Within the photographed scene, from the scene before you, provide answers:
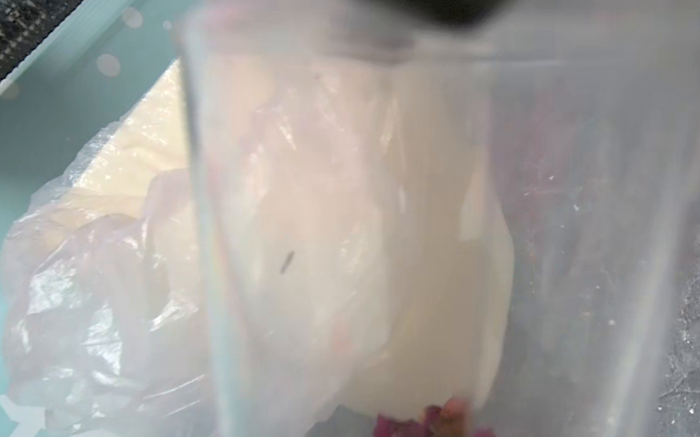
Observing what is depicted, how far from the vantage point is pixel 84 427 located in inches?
6.26

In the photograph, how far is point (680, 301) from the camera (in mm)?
265

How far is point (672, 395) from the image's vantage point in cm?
23.9

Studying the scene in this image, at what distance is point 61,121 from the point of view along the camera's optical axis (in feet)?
1.72

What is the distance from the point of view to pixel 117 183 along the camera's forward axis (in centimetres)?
31.2

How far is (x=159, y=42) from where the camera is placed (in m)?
0.57

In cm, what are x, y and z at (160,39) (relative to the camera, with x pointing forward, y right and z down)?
(57.4, -22.2, -20.2)

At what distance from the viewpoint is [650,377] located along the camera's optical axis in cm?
25.1

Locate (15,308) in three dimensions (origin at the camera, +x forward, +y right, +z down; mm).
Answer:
(168, -113, 30)

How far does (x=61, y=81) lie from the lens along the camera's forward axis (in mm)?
522

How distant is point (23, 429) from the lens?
0.52m

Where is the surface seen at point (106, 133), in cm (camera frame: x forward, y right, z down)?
(32.1, -15.9, -5.3)
